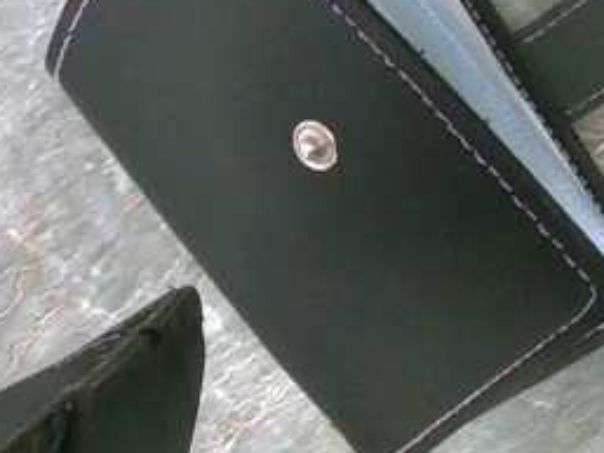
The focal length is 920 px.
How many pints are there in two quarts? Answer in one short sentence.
There are four pints in two quarts.
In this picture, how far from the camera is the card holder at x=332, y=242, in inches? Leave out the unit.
6.2
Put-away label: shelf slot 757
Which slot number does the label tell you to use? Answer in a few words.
Shelf slot 757
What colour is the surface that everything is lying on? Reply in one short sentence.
The surface is a mottled grey.
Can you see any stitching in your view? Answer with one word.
Yes
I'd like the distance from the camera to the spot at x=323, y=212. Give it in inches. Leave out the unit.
6.1
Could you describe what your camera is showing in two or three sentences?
A dark, wallet-like item with pale stitching and a round metal snap lies on a mottled grey surface. Clear or pale bluish plastic shows along its upper right side. Another dark piece pokes in at the lower left, and more dark stitched material is at the top right.
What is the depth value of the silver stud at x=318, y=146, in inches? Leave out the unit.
6.0
